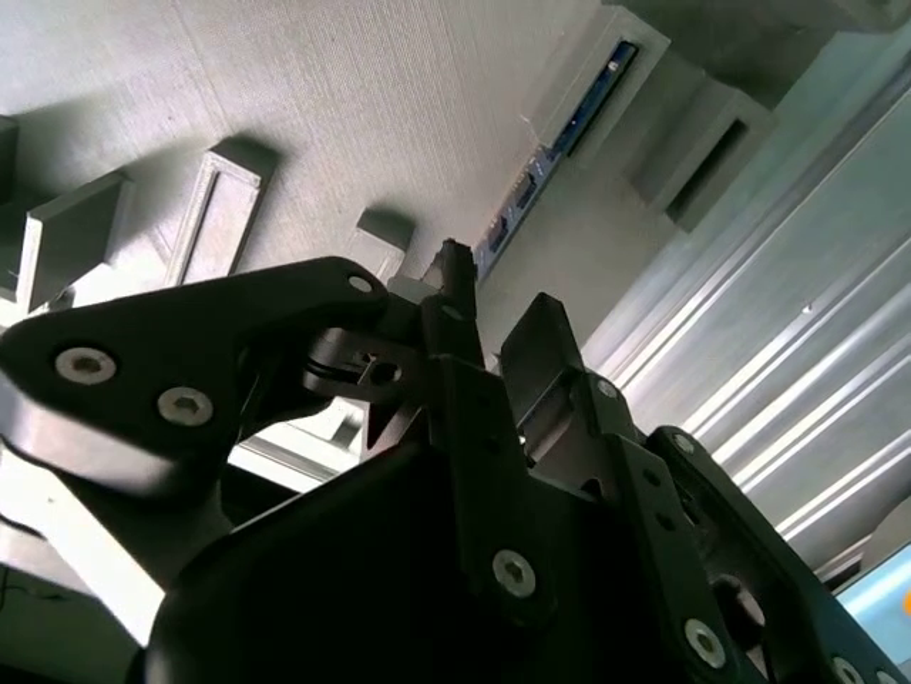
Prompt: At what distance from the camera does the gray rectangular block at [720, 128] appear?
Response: 0.141m

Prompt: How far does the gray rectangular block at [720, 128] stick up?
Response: 0.028m

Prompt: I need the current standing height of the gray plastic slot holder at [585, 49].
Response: 0.027m

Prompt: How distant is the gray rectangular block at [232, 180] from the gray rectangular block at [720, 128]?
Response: 0.135m

